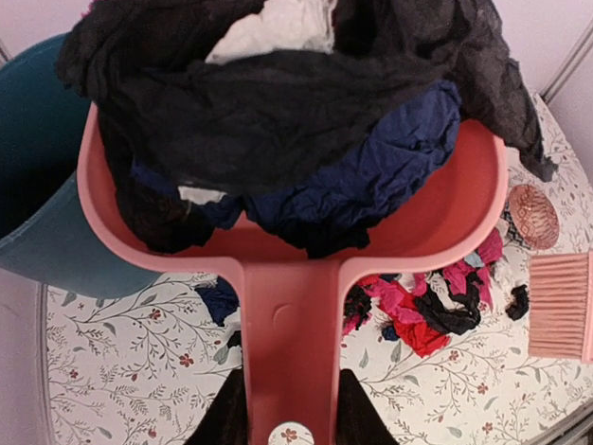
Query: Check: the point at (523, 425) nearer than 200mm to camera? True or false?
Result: false
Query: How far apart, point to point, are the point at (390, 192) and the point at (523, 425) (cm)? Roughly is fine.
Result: 52cm
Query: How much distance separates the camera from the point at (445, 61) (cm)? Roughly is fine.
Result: 7cm
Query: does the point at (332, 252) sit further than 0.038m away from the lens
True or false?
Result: true
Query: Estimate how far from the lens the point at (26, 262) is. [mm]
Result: 185mm
